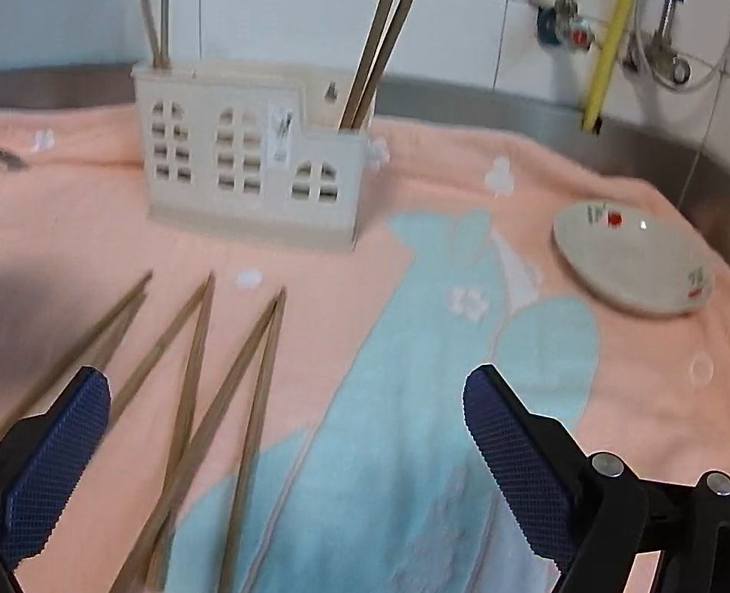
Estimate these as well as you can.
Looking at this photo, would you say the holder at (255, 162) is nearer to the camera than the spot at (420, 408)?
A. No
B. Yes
A
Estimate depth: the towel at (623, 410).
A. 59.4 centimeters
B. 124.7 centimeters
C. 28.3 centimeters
C
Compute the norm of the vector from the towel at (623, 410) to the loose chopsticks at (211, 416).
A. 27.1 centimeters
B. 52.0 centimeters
A
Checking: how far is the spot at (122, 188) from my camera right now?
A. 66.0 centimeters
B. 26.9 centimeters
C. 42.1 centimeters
C
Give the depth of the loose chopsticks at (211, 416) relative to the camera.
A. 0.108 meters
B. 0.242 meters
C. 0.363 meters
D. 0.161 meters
B
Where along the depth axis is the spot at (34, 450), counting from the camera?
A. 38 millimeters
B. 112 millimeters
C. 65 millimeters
C
